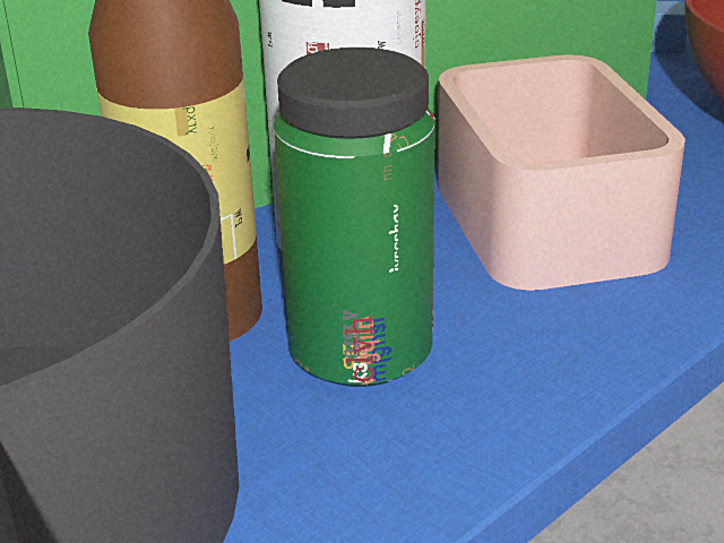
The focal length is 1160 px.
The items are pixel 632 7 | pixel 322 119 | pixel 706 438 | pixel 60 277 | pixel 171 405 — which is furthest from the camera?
pixel 706 438

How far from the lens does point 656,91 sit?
2.447 feet

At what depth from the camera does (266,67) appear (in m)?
0.537

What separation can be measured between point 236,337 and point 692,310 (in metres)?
0.208

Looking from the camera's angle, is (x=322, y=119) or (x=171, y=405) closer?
(x=171, y=405)

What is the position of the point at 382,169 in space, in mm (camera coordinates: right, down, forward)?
(8, -38, 431)

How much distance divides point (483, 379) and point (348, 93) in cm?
14.1

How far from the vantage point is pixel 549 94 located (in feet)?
2.085

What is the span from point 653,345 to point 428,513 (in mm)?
145

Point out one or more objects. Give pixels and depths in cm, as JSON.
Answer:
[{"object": "cube", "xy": [670, 27], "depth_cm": 79.2}, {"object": "jar", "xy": [356, 213], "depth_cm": 43.8}, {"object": "bin", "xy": [561, 199], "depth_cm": 52.6}]

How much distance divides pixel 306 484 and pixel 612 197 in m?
0.200

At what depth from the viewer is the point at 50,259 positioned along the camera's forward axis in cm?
49.0

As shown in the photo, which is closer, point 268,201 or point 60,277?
point 60,277

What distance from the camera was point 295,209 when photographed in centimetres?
44.9

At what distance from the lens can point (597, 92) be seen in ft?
2.029

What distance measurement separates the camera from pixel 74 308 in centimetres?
50.0

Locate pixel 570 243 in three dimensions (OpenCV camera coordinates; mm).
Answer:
(97, -13, 540)

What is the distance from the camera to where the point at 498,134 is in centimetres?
64.1
